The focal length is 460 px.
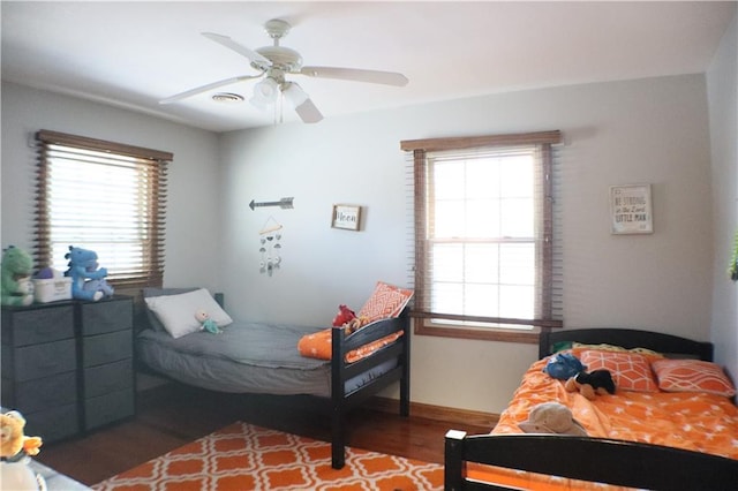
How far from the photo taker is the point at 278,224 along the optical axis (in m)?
4.26

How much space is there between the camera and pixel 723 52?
2.40 meters

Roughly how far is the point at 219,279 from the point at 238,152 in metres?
1.26

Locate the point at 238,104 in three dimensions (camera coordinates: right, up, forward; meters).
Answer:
(-1.02, 1.10, 3.60)

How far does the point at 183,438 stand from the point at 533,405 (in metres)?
2.31

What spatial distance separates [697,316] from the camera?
9.23ft

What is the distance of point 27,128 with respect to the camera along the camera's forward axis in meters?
3.14

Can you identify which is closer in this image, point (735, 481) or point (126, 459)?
point (735, 481)

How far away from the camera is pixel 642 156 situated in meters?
2.96

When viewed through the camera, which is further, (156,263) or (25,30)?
(156,263)

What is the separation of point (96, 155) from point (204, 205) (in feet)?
3.59

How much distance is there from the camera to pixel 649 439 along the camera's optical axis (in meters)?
1.80

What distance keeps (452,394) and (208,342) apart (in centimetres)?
185

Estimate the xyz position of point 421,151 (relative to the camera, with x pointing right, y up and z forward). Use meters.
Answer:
(0.40, 0.72, 3.54)

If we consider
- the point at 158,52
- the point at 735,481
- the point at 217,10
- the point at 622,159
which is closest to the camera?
the point at 735,481

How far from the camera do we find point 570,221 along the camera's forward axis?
3.14m

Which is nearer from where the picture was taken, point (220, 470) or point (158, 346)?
point (220, 470)

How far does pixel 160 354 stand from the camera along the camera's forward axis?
11.2 feet

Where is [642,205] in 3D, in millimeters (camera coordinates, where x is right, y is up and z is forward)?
(1736, 252, 2934)

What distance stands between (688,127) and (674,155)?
18 centimetres

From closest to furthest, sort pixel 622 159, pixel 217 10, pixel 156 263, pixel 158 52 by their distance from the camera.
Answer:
pixel 217 10 < pixel 158 52 < pixel 622 159 < pixel 156 263

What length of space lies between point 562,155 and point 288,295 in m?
2.53

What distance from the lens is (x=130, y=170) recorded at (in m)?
3.80
